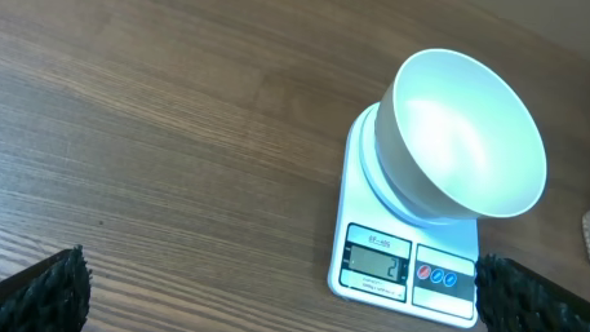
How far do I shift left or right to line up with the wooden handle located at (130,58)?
There isn't a wooden handle in this view.
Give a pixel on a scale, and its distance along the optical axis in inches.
(408,262), 15.0 in
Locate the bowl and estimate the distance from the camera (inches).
(460,140), 17.4 in
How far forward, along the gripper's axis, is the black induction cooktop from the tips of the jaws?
The camera can't see the black induction cooktop from here.
